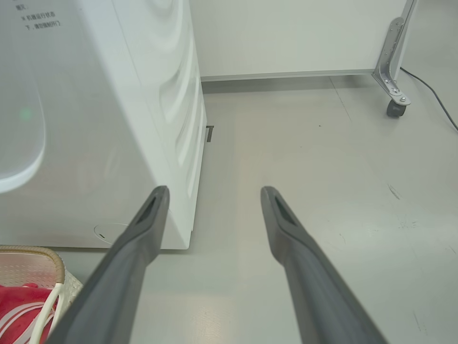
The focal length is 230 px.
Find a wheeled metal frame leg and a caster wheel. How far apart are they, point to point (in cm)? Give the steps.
Wheeled metal frame leg: at (387, 68), depth ≈ 78.5 cm
Caster wheel: at (395, 110), depth ≈ 71.8 cm
Offset across the image ≈ 17.2 cm
Depth offset = 78.5 - 71.8 = 6.7 cm
Straight-line distance = sqrt(offset across the image^2 + depth offset^2) = sqrt(17.2^2 + 6.7^2) = 18.5 cm
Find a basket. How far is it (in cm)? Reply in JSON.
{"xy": [13, 265], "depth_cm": 43.6}
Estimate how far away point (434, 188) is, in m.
0.562
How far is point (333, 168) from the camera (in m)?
0.641
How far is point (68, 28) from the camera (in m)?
0.185
